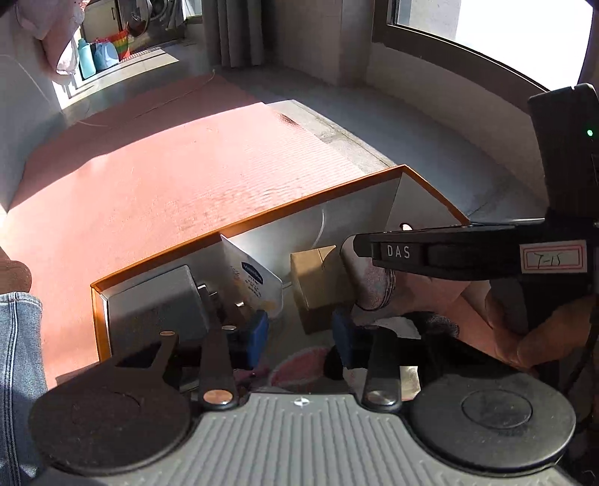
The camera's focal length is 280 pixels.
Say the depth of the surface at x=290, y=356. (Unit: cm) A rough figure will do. Approx. 24 centimeters.
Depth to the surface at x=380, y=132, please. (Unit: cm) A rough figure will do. Approx. 54 centimeters.
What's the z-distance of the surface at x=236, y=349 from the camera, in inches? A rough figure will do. Approx. 4 inches.
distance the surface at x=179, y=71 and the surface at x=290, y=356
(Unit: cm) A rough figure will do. Approx. 126 centimeters.
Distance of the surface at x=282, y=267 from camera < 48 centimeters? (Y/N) Y.
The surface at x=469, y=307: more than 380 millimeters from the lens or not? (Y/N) N.
